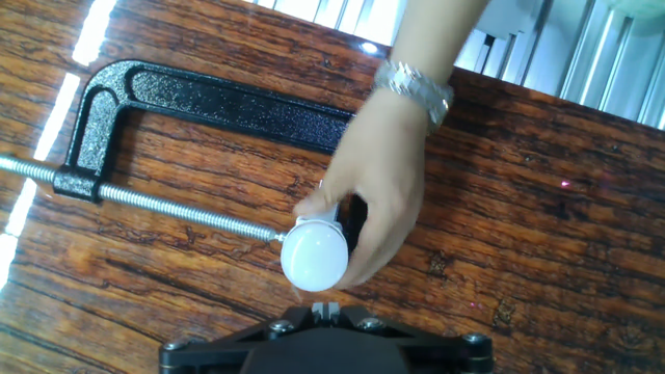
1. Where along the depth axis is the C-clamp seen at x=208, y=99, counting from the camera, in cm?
42.6 centimeters
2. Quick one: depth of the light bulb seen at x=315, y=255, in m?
0.332 meters
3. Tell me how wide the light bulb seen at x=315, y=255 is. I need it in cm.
4.8 centimeters
